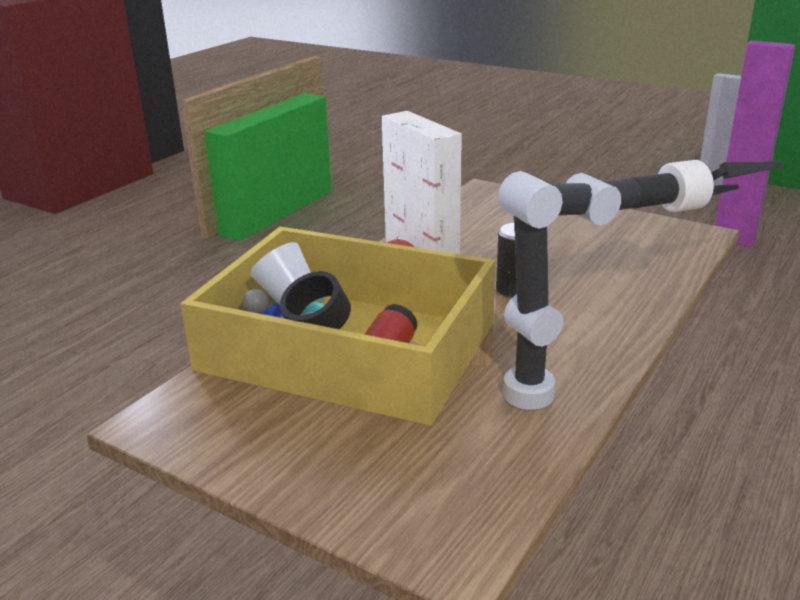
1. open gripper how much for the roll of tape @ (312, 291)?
0.10 meters
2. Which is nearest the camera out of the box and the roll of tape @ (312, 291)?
the roll of tape
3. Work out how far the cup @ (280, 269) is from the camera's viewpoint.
1.29 meters
